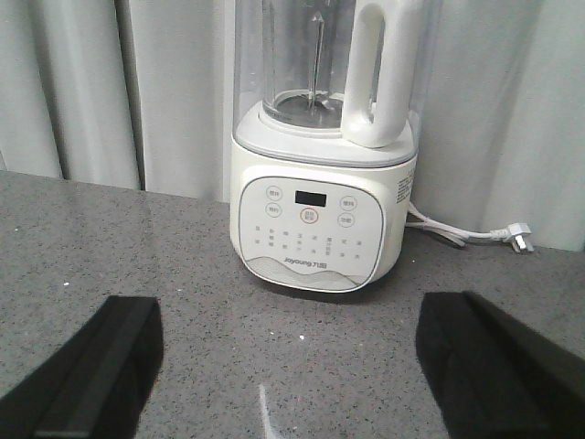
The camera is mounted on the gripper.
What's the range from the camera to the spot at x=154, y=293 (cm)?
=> Depth: 50.3 cm.
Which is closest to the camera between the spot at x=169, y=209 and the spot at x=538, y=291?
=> Closer: the spot at x=538, y=291
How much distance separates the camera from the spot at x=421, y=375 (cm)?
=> I'd say 42.5 cm.
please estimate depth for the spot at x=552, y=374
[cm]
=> It's roughly 7.5 cm from the lens.
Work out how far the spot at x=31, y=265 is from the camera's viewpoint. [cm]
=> Somewhere near 53.7 cm.
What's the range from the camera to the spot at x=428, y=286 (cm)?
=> About 53.4 cm.
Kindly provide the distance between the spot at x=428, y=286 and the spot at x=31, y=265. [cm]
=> approx 46.7 cm
